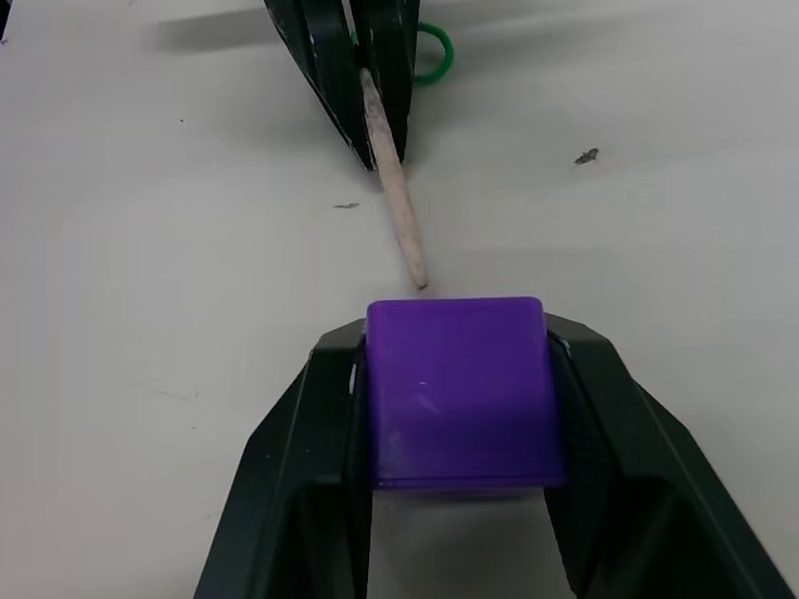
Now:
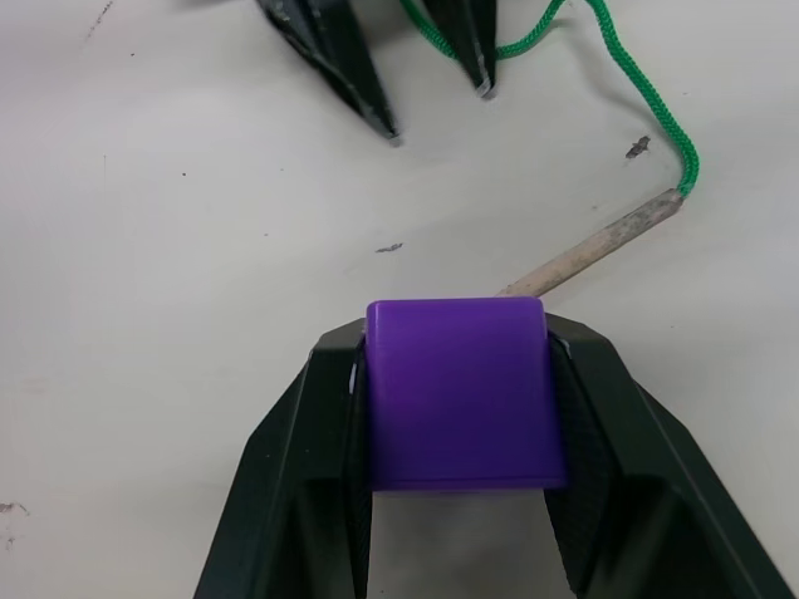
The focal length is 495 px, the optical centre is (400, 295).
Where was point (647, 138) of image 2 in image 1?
[596, 150]
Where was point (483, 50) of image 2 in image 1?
moved
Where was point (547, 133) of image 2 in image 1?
[509, 136]
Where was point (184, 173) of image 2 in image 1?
[182, 122]
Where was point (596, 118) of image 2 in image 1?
[555, 130]
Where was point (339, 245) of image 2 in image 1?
[304, 199]
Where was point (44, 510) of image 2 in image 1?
out of view
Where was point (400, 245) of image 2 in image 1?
[358, 206]
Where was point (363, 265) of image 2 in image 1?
[322, 218]
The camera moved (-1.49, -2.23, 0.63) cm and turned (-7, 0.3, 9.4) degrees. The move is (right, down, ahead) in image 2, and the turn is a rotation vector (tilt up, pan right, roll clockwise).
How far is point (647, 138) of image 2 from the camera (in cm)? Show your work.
Same point in image 1: (596, 150)
Lens distortion: small
Without the rotation = (596, 150) rotated by (7, -0.3, -9.4) degrees = (570, 50)
Shift in y = 50 - 138 = -88 px
Pixels from centre = 50 - 295 = -245 px
Depth = (focal length · move down - pixels from centre · move ahead) / shift = (495 · (-2.23) - (-245) · 0.63) / (-88) = (-1103.85 - (-154.35)) / (-88) = -949.5 / (-88) = 10.8 cm
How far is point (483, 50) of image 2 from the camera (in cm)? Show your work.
Same point in image 1: it moved, so can't triangulate
Depth by eye ≈ 11.2 cm
